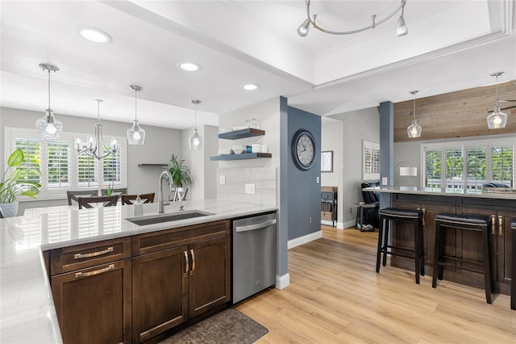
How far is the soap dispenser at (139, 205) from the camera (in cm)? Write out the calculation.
Edges: (138, 194), (138, 216)
True size ≈ 20.6 cm
Apparent size = 216 − 194 = 22 px
Focal length ≈ 260 px
Distance = focal length × true size ÷ apparent size = 260 × 20.6 ÷ 22 = 243.5 cm
